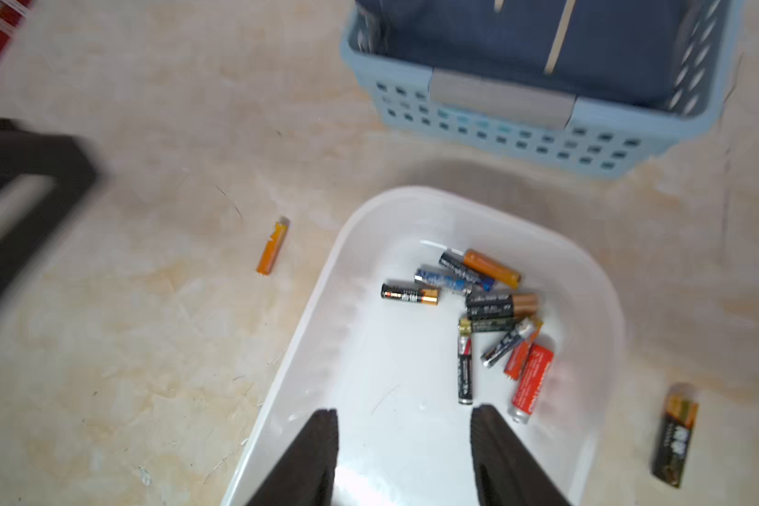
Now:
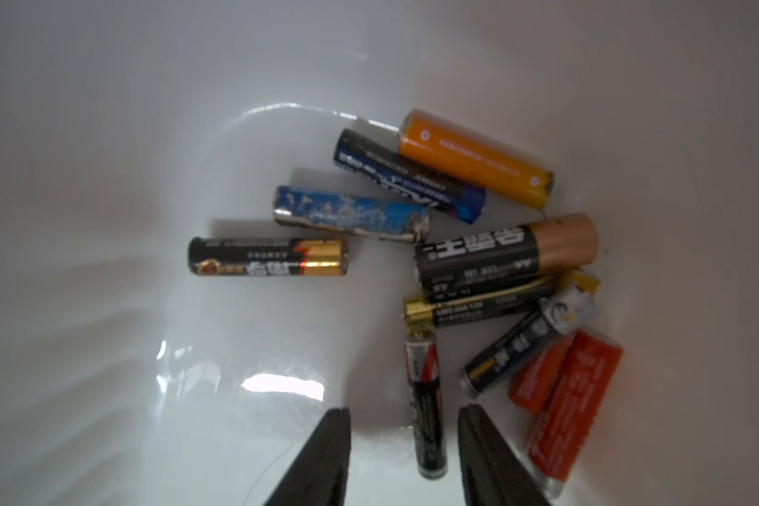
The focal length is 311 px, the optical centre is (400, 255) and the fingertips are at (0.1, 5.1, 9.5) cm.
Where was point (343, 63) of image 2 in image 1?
[445, 230]
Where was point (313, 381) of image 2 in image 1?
[421, 350]
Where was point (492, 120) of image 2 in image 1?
[498, 254]
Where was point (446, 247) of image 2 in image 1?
[477, 297]
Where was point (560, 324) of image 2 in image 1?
[521, 332]
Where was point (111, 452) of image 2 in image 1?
[328, 366]
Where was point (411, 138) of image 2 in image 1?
[467, 257]
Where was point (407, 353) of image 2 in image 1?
[458, 342]
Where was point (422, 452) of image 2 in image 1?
[460, 390]
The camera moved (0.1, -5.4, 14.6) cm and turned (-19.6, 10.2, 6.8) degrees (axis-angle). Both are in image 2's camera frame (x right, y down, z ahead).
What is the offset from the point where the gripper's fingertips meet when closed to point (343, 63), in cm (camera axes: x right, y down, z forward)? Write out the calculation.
In image 1: (445, 230)
Lens distortion: small, but non-square pixels can throw off triangulation
Depth by eye ≈ 8.4 cm
Right of the camera ≈ -1.6 cm
Down from the camera ≈ -4.9 cm
Offset = (right, down, depth) − fingertips = (-1.6, -4.9, 8.4) − (0.1, 5.1, 9.5) = (-1.7, -10.0, -1.1) cm
Would the fingertips close on that exact spot? no
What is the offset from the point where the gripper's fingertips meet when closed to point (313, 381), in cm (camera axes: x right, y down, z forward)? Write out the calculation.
In image 1: (421, 350)
Lens distortion: small
With the camera's turn undone = (421, 350) rotated by (19.6, -10.2, -6.8) degrees = (370, 241)
Shift in y = 241 − 381 = -140 px
Pixels from centre = 241 − 255 = -14 px
Depth = (focal length × move down − pixels from centre × move ahead) ÷ shift = (311 × (-5.4) − (-14) × 14.6) ÷ (-140) = (-1679.4 − (-204.4)) ÷ (-140) = -1475 ÷ (-140) = 10.5 cm
Right of the camera ≈ -3.0 cm
Down from the camera ≈ 4.0 cm
Offset = (right, down, depth) − fingertips = (-3.0, 4.0, 10.5) − (0.1, 5.1, 9.5) = (-3.1, -1.1, 1.0) cm
Would the fingertips close on that exact spot? maybe
